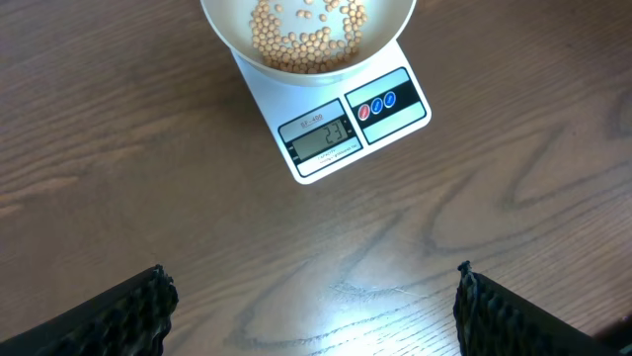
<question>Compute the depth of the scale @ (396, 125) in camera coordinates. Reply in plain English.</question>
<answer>The camera sees the scale @ (396, 125) at a depth of 317 millimeters.</answer>
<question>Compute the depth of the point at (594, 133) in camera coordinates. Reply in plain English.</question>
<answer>The camera sees the point at (594, 133) at a depth of 335 millimeters.</answer>
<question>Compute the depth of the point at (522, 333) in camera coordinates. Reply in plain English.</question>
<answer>The camera sees the point at (522, 333) at a depth of 73 millimeters.</answer>
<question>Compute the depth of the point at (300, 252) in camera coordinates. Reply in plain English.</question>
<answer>The camera sees the point at (300, 252) at a depth of 319 millimeters.</answer>
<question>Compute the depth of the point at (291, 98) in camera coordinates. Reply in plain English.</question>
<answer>The camera sees the point at (291, 98) at a depth of 311 millimeters.</answer>
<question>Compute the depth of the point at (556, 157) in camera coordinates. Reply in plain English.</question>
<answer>The camera sees the point at (556, 157) at a depth of 332 millimeters.</answer>
